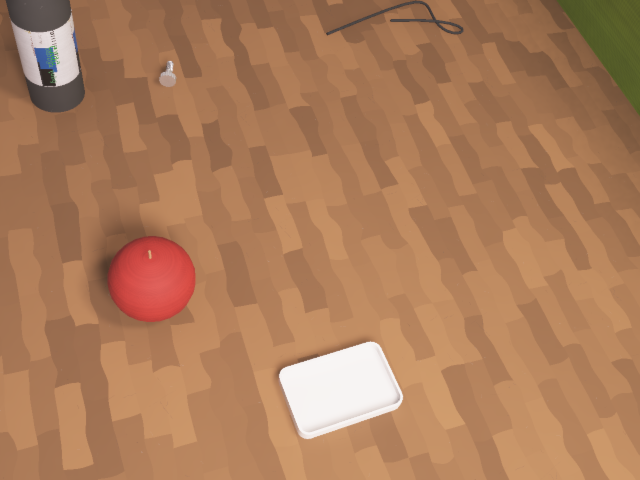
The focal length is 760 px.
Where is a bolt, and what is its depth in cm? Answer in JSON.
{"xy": [168, 76], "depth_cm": 88.2}
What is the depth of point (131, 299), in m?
0.675
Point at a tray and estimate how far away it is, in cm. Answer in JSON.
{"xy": [339, 389], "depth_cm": 70.9}
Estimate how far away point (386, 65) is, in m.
0.966
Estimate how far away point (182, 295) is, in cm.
69.0
